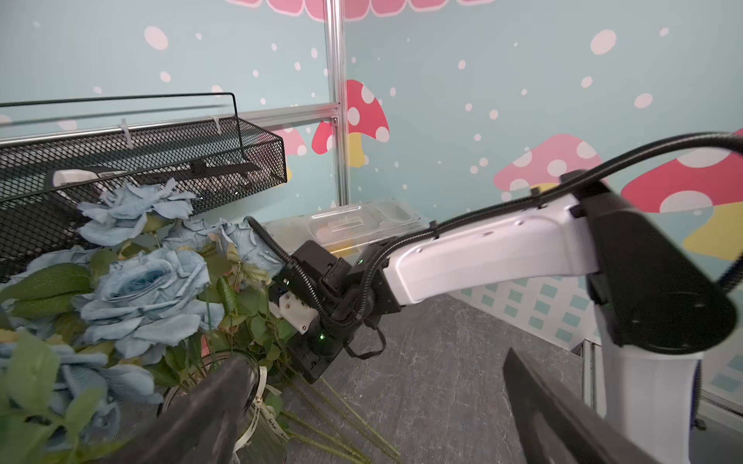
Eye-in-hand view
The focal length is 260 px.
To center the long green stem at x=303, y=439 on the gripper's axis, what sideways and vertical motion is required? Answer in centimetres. 11.7 cm left / 39.0 cm down
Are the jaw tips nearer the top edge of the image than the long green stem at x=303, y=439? yes
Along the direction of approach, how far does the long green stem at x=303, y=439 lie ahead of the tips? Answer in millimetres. 166 mm
